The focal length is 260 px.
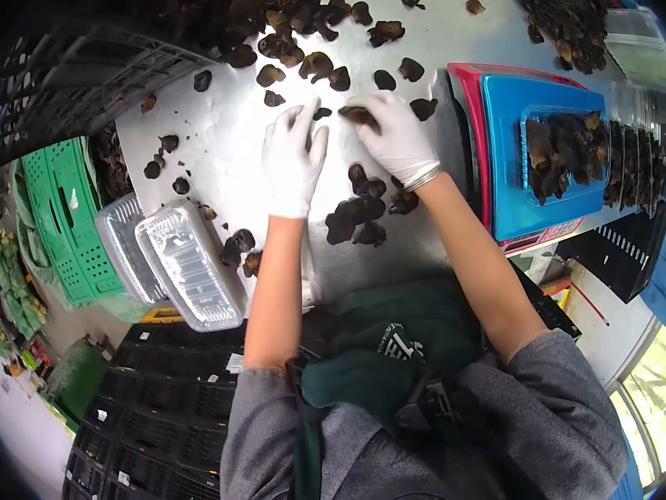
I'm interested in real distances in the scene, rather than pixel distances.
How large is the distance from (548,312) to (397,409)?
80.5 cm

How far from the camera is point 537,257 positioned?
135.1cm

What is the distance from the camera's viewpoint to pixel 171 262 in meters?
0.39

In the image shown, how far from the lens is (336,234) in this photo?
1.311 feet

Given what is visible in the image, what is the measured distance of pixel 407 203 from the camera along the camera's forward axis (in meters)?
0.38

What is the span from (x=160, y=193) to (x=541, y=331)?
588 millimetres

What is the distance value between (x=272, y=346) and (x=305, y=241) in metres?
0.18

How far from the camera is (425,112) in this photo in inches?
12.35

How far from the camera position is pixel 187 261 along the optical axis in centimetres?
39.3

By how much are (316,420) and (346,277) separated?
0.27m

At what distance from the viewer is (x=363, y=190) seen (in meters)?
0.35

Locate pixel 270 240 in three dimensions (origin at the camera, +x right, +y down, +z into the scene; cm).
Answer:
(-8.1, -1.2, 32.6)

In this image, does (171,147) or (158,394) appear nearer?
(171,147)

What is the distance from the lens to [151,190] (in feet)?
1.18

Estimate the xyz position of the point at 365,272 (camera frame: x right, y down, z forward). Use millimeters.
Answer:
(58, 40, 449)

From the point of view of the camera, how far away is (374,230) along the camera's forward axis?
38.9cm

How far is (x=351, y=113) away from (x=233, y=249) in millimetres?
277

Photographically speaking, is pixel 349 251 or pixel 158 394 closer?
pixel 349 251

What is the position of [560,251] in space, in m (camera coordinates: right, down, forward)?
(1.552, 0.003, 1.234)

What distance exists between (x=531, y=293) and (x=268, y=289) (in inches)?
34.45
